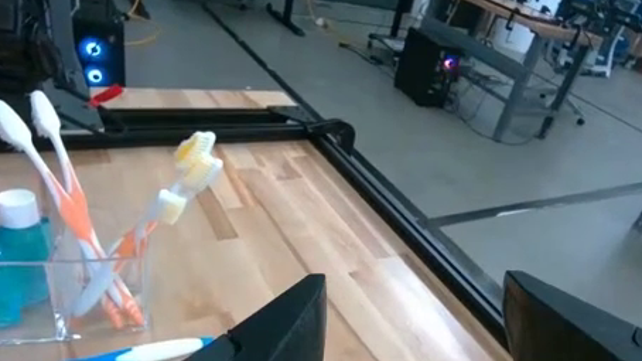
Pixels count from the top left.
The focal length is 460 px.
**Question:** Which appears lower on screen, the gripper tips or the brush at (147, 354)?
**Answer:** the brush at (147, 354)

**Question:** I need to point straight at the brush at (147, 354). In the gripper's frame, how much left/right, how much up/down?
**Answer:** left by 18.5 centimetres; down by 16.2 centimetres

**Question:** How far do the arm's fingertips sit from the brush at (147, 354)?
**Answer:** 31.0 centimetres

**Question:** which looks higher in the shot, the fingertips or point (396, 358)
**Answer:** the fingertips

